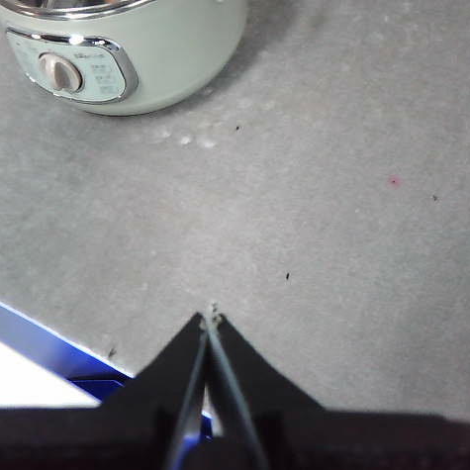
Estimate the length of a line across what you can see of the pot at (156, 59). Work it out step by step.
Actual size ≈ 20.3 cm
Edges: (16, 58), (230, 58)
Apparent size = 230 − 16 = 214 px
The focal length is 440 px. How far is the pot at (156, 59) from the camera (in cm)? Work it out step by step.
Distance from the camera = focal length × actual size / apparent size = 440 × 20.3 / 214 = 41.7 cm
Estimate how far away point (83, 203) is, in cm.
43.4
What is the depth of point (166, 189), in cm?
43.0
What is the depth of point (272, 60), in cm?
47.7
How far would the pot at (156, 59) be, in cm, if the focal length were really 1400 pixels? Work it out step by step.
Distance from the camera = focal length × actual size / apparent size = 1400 × 20.3 / 214 = 132.8 cm
